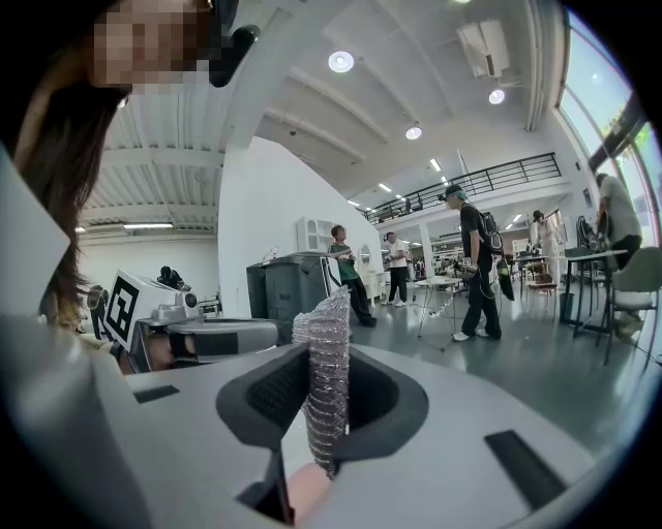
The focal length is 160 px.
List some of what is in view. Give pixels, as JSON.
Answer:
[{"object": "scrubber", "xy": [329, 346]}]

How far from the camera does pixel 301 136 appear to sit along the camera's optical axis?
14.741ft

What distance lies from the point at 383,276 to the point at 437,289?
2068 mm

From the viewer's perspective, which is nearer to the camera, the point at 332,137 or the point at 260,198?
the point at 260,198

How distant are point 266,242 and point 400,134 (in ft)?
21.576

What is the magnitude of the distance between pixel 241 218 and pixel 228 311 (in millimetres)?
893

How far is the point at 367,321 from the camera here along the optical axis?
7.590 ft

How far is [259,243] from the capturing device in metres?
2.182

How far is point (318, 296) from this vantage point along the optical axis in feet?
4.268

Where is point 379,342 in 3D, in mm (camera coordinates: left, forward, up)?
(-593, 1664, -881)

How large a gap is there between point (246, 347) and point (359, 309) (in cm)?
230.3

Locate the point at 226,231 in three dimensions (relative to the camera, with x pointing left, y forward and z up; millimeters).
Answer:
(949, 1289, 325)

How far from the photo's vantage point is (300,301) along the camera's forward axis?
120.5cm

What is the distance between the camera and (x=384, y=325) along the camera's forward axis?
2166 mm

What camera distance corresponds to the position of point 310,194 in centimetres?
300.6

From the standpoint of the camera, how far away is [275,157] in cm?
254.2

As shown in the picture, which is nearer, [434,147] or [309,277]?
[309,277]
